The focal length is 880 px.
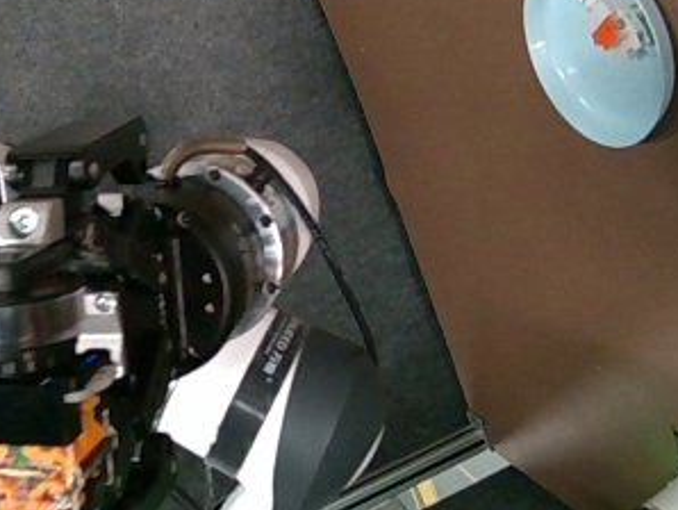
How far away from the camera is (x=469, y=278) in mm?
1354

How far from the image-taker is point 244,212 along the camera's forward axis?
17.37 inches

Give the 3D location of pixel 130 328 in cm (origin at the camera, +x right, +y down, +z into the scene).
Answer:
(-9.2, 3.3, 38.2)

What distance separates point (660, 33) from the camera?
0.735 m

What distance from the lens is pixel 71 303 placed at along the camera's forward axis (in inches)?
14.30

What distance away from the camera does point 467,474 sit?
1.609m

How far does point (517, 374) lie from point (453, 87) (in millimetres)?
450

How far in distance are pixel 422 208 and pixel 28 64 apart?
654mm

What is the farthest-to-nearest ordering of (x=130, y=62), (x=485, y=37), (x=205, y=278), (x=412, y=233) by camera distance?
(x=412, y=233) > (x=130, y=62) > (x=485, y=37) > (x=205, y=278)

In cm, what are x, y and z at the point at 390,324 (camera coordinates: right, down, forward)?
(8.5, 12.0, 156.8)

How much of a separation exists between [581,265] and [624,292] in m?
0.072

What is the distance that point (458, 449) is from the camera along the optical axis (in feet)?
5.215

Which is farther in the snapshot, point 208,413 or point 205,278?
point 208,413

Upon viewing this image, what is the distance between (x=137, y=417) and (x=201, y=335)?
51 millimetres

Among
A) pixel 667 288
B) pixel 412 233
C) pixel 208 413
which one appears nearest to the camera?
pixel 208 413

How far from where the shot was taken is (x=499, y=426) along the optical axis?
4.924ft

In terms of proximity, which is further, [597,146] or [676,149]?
[597,146]

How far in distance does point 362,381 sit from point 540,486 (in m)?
1.114

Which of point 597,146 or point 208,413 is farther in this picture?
point 597,146

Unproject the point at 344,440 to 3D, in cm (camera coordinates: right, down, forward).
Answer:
(0.2, 10.6, 51.1)

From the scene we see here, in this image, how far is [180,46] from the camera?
1.373 m

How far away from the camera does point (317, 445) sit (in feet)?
1.647

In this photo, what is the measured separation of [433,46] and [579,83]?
0.311 meters
